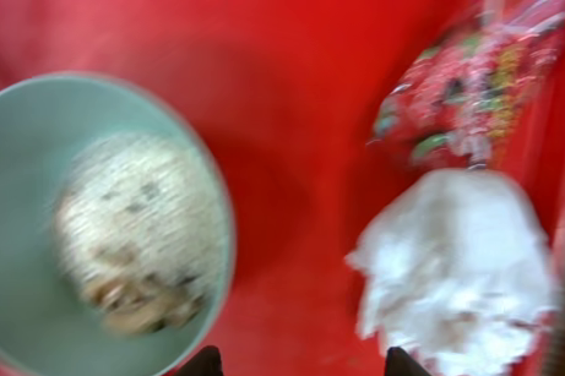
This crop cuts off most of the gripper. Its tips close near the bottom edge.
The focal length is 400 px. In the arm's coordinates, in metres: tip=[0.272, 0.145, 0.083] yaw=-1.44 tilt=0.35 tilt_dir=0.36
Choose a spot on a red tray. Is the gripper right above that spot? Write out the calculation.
Red tray: at (275, 69)
Where the gripper would land: (319, 275)
Error right in the picture ≈ -0.022 m
Error up in the picture ≈ 0.096 m
Picture right, in the arm's axes = (cos(yaw), sin(yaw)) = (cos(-1.44), sin(-1.44)) = (0.130, -0.991)
Picture up, in the arm's axes = (-sin(yaw), cos(yaw)) = (0.991, 0.130)
Move = error right × picture right + error up × picture up = -0.022 × (0.130, -0.991) + 0.096 × (0.991, 0.130) = (0.092, 0.034) m
Goal = tip + move = (0.272, 0.145) + (0.092, 0.034) = (0.364, 0.179) m
Length of the move = √(0.092² + 0.034²) = 0.098 m
Lined up (within 0.02 m)? 0.098 ≥ 0.02, so no
